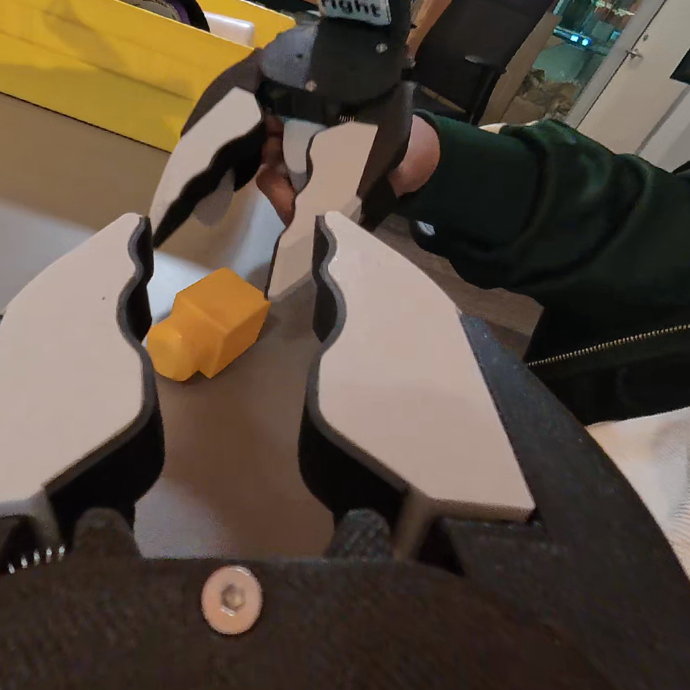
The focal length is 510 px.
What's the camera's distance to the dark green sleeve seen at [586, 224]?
34.5 cm

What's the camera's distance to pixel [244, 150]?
23.1 cm

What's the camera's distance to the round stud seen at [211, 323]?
21.0 cm

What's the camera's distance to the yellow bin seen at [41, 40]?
30.5 cm

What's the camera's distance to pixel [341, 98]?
22.5 cm

